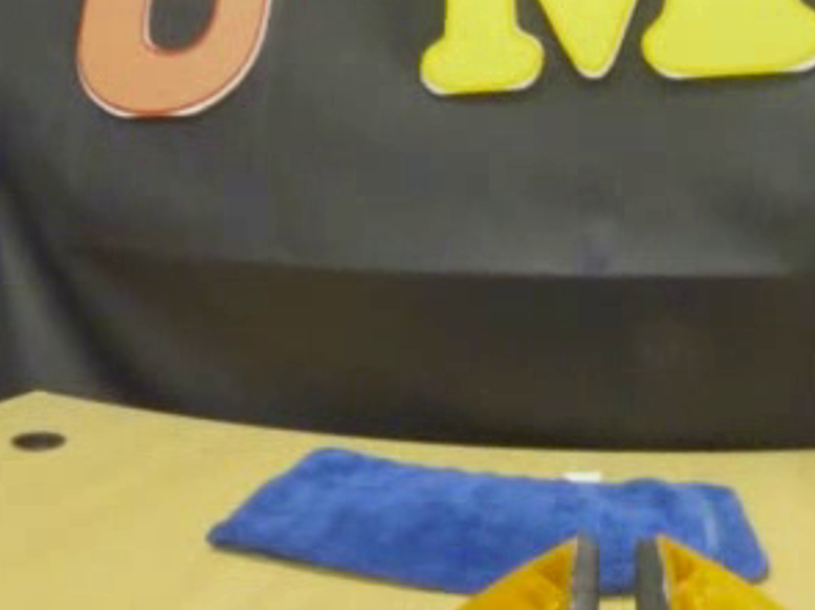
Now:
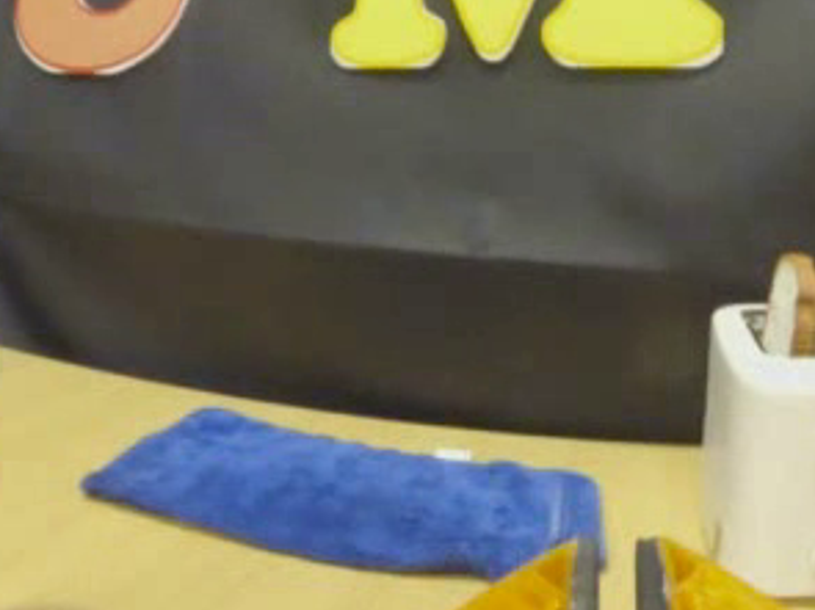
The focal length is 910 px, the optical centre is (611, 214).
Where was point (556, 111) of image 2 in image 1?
[663, 123]
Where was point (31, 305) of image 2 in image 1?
[115, 359]
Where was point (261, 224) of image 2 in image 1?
[363, 256]
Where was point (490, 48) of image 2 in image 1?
[590, 64]
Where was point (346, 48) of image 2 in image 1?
[439, 73]
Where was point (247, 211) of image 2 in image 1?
[347, 243]
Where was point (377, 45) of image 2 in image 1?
[471, 68]
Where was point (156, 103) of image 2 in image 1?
[238, 141]
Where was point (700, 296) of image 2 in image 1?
out of view
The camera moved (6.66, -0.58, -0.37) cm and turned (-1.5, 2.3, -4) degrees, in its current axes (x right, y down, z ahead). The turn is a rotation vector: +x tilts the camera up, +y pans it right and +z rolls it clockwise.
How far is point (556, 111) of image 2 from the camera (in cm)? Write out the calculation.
In image 1: (663, 123)
Lens distortion: too large to triangulate
Depth by eye ~ 72.7 cm
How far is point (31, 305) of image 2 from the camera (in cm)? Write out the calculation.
In image 1: (115, 359)
Lens distortion: too large to triangulate
Depth by eye ~ 92.7 cm
